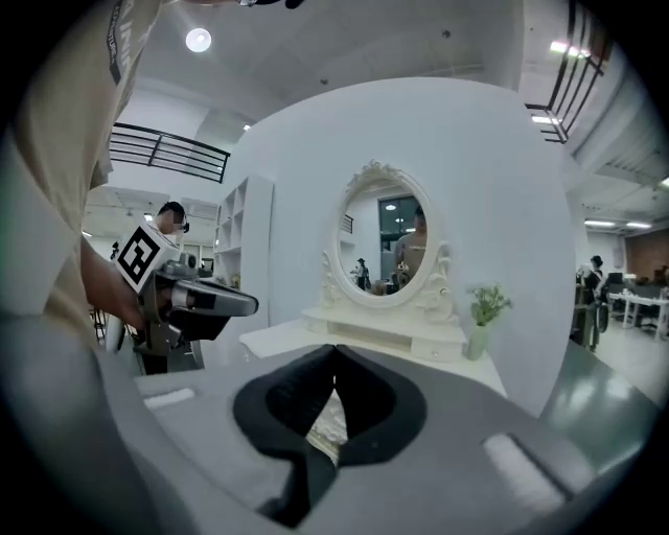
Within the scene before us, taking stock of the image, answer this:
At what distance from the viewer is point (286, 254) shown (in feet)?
3.907

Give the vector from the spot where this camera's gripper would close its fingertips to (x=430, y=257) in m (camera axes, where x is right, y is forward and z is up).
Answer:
(0.382, 0.471, 0.097)

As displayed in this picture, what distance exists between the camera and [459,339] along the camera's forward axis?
0.410 m

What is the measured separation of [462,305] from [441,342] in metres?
0.182

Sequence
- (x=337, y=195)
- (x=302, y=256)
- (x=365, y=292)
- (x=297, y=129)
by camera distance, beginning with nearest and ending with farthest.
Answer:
(x=365, y=292) < (x=337, y=195) < (x=302, y=256) < (x=297, y=129)

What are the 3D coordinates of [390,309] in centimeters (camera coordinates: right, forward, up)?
(24.1, 67.2, -18.5)

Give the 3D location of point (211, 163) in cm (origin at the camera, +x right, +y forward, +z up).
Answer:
(-294.7, 272.3, 248.0)

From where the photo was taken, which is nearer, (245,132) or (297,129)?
(297,129)

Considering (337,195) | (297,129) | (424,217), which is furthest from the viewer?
(297,129)

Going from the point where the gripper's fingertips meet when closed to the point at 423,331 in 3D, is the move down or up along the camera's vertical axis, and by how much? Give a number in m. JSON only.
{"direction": "down", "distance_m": 0.177}

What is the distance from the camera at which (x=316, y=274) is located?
0.988 metres

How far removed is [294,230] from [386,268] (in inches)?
29.46

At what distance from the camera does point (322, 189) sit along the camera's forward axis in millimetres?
973

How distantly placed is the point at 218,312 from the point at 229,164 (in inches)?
167.85

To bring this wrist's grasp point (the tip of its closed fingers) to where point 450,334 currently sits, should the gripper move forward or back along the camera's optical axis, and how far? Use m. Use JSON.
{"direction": "forward", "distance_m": 0.345}

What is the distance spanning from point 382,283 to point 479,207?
1.752 ft

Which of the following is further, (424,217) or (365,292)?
(365,292)

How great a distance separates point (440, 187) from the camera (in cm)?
54.9

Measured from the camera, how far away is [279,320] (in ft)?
4.054

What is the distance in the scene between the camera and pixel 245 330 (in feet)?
3.739

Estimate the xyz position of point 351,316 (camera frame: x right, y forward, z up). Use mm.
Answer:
(73, 739, -230)

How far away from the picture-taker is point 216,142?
2.576 metres

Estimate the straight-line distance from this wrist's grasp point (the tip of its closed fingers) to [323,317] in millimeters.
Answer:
662

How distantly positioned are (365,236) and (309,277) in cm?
45.5

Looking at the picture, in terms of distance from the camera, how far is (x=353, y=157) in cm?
81.9

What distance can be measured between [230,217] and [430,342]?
5.983ft

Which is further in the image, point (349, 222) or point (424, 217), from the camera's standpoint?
point (349, 222)
